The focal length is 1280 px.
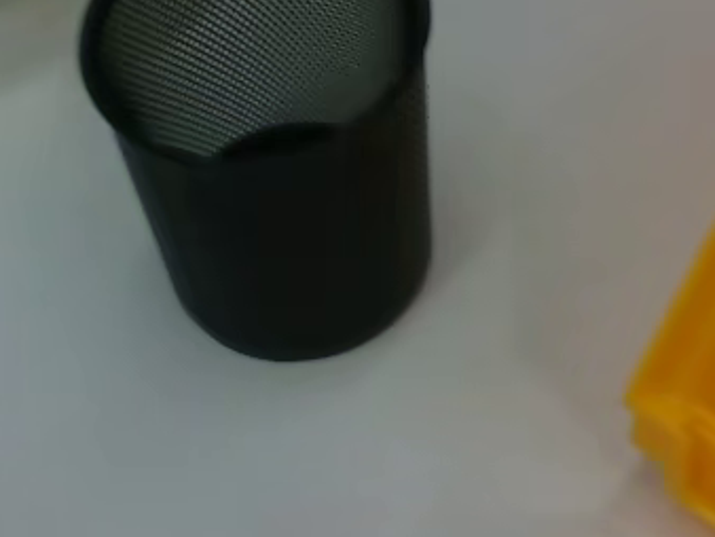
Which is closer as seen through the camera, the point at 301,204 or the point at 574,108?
the point at 301,204

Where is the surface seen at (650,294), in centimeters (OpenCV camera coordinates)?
(8.1, 0.7, 36.4)

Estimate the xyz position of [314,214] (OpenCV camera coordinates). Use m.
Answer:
(-0.010, -0.013, 0.298)

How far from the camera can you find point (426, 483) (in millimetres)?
341

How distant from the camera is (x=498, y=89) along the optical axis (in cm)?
40.4

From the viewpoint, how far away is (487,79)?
0.406m

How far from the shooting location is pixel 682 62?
1.324 feet

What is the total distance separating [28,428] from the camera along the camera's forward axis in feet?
1.172

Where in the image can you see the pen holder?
(269, 140)

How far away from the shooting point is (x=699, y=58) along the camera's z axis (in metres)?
0.404

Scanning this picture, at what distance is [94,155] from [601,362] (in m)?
0.169

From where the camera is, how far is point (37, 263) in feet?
1.262

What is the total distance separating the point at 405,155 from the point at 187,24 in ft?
0.240

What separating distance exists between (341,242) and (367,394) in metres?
0.058

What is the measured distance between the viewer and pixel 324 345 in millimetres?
355

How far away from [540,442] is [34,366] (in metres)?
0.144

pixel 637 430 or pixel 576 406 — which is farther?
pixel 576 406

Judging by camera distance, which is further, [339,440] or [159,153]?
[339,440]
